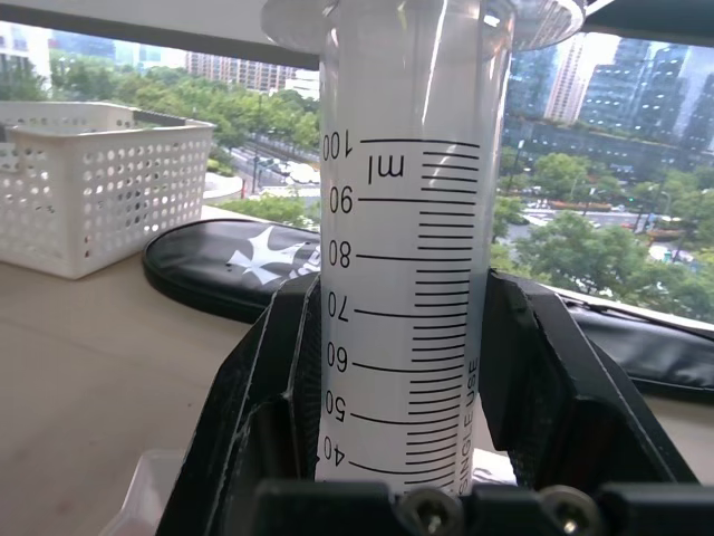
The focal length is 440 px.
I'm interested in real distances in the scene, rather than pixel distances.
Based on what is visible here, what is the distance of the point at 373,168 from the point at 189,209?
0.48 metres

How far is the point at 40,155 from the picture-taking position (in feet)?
1.15

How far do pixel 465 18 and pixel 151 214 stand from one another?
44.4cm

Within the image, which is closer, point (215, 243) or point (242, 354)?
point (242, 354)

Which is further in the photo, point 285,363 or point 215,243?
point 215,243

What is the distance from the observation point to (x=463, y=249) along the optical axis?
80mm

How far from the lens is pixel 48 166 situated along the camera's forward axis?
1.155ft

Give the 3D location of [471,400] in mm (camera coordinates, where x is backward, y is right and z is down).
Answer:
(-89, 25, 26)

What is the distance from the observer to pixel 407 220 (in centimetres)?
7.7

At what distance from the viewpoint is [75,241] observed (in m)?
0.38

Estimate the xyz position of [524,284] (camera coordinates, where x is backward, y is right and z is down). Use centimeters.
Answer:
(-8.1, 3.3, 0.3)

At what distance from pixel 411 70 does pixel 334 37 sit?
0.69 inches

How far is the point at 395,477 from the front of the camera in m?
0.09

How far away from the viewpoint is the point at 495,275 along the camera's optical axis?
3.32 inches

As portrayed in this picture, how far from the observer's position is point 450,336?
82mm

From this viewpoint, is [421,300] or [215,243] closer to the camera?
[421,300]

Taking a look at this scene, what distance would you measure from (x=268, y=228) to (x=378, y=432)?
0.46 m

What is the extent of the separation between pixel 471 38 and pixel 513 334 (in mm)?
52

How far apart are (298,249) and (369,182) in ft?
1.29

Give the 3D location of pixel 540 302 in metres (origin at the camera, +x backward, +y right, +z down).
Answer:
(-0.076, 0.033, 0.005)

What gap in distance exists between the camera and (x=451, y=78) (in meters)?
0.08
